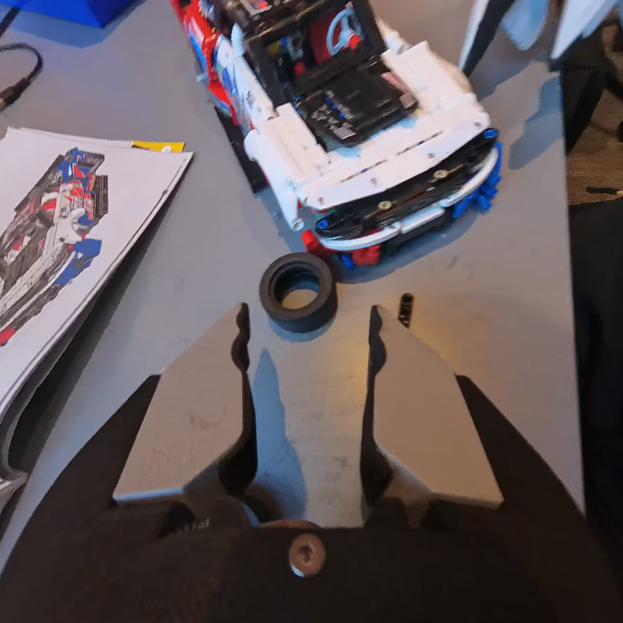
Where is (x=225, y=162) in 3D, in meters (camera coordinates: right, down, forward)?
(-0.067, -0.115, 0.255)

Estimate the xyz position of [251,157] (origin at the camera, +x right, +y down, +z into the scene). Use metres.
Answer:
(-0.038, -0.094, 0.203)

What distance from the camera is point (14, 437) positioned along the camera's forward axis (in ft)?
0.623

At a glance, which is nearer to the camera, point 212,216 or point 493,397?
point 493,397

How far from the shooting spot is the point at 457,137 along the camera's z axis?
0.541 ft

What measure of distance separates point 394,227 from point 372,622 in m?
0.161

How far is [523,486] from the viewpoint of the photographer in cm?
6.1

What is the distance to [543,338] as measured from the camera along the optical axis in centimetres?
16.3

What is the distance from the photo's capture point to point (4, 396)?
166 mm

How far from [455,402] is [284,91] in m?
0.200

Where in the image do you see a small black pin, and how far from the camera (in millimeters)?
(405, 306), 176 millimeters

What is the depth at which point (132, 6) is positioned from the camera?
1.225 feet

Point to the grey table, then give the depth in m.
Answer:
[187,253], 0.225 m

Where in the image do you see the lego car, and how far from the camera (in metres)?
(341, 95), 0.182 metres

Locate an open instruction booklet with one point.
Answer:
(46, 253)

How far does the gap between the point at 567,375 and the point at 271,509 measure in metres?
0.163

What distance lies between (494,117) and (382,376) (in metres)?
0.227

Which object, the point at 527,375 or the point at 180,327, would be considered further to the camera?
the point at 180,327

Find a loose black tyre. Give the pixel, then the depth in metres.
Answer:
[298,292], 0.198 metres

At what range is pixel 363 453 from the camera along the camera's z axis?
7.7 centimetres

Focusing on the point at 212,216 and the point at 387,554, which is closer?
the point at 387,554

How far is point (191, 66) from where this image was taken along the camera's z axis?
31.1 centimetres
